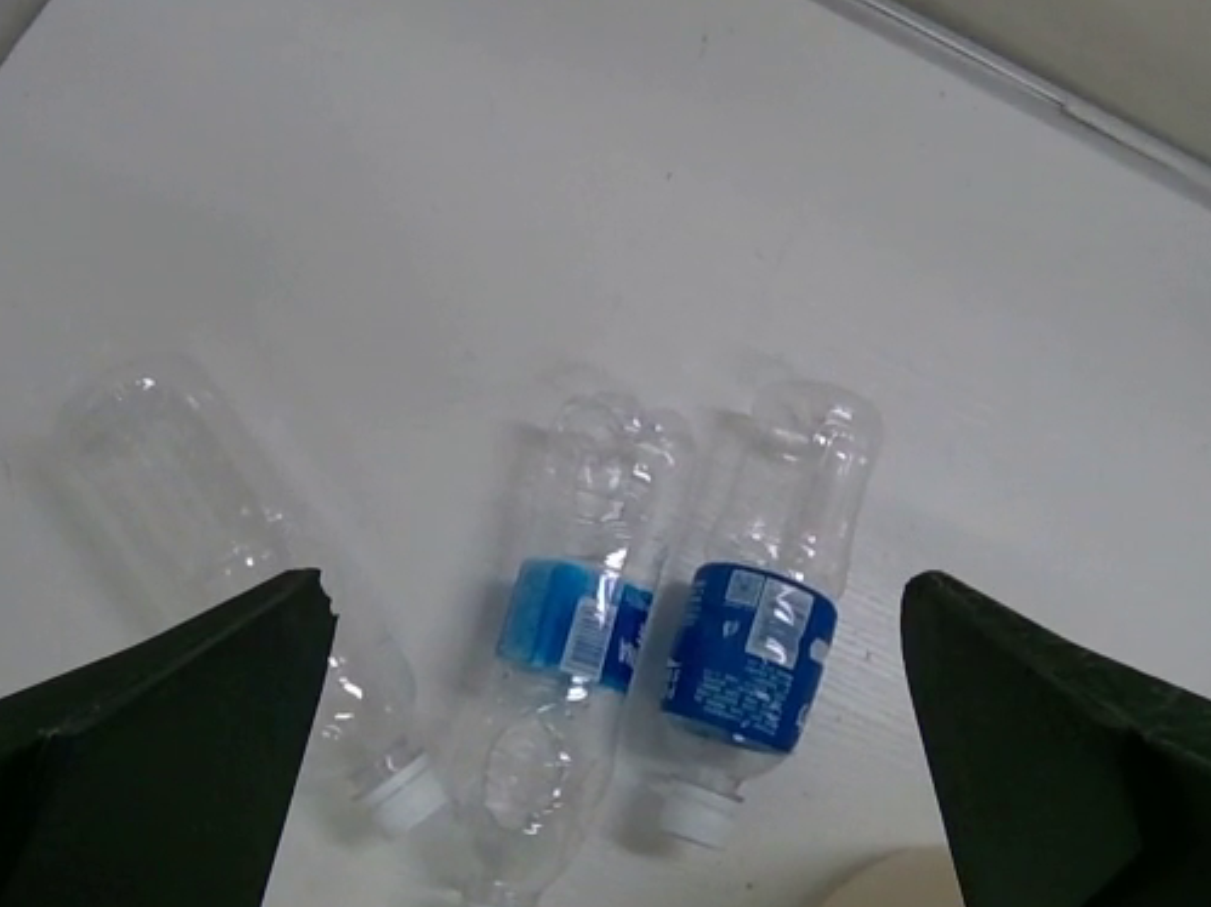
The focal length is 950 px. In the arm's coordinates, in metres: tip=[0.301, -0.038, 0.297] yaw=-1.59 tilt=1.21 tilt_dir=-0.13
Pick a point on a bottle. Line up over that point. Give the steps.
Bottle: at (758, 624)
Going straight down, the gripper lands at: (467, 712)
Error right in the image ≈ 0.113 m
Error up in the image ≈ 0.033 m
Image right, in the arm's axes = (cos(yaw), sin(yaw)) = (cos(-1.59), sin(-1.59)) = (-0.019, -1.000)
Image up, in the arm's axes = (-sin(yaw), cos(yaw)) = (1.000, -0.019)
Move = error right × image right + error up × image up = 0.113 × (-0.019, -1.000) + 0.033 × (1.000, -0.019) = (0.031, -0.114) m
New position = tip + move = (0.301, -0.038) + (0.031, -0.114) = (0.332, -0.152) m
Length of the move = √(0.031² + (-0.114)²) = 0.118 m
Already lined up (within 0.02 m)? 0.118 ≥ 0.02, so no
